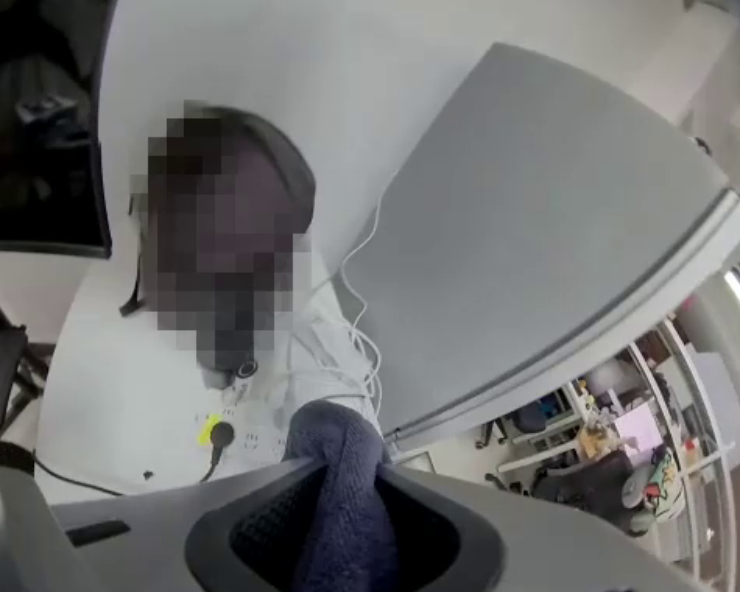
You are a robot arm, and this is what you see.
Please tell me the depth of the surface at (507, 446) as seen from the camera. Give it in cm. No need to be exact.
around 173 centimeters
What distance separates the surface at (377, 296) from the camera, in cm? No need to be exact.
around 61 centimeters
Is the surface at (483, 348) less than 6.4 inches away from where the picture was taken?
no
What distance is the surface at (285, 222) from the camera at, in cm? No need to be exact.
around 31 centimeters
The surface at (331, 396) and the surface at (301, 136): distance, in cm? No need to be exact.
around 52 centimeters
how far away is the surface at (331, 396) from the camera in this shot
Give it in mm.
around 393 millimeters
